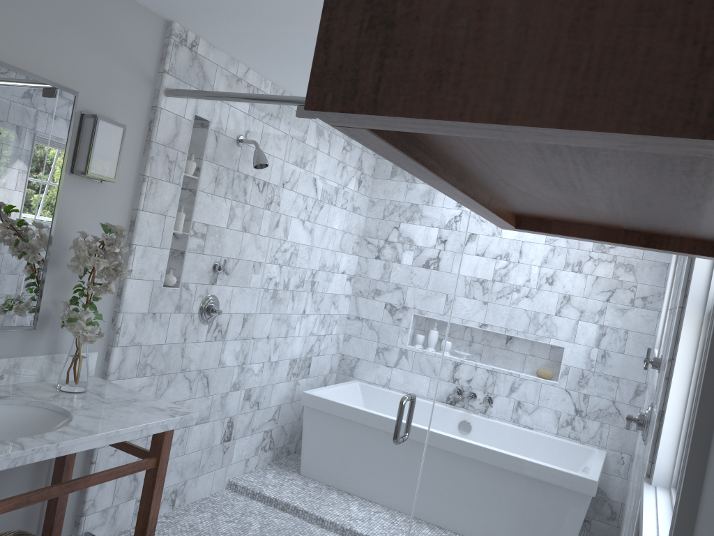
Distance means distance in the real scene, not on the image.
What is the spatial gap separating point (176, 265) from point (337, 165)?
89.5 inches

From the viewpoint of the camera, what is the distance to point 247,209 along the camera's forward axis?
20.4 ft

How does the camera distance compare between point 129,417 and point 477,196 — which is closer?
point 477,196

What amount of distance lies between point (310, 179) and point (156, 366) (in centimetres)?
264

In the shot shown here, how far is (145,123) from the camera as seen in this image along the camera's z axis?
9.40ft

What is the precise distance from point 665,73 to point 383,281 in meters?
6.39

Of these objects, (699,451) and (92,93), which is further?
(92,93)

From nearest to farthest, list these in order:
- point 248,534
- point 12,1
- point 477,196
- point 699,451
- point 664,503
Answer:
point 477,196 < point 699,451 < point 664,503 < point 12,1 < point 248,534

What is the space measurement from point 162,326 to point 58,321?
2833mm

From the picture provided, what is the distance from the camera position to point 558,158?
1.69 feet

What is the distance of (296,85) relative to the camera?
3576mm

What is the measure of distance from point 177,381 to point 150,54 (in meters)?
3.14

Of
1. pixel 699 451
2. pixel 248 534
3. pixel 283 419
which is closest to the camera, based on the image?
pixel 699 451

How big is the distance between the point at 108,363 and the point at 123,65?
1.34 metres

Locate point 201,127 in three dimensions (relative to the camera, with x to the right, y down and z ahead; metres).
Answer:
(-1.66, -1.49, 6.57)

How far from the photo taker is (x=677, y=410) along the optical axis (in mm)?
1788

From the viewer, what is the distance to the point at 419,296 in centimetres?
652

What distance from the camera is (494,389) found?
5934 millimetres

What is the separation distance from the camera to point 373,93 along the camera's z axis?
405 mm

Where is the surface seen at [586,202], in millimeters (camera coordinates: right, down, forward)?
(265, -75, 715)

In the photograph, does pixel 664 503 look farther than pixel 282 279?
No

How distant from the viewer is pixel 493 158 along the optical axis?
1.85 feet

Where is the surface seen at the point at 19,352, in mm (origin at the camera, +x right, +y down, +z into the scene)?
(-1358, 338, 2491)
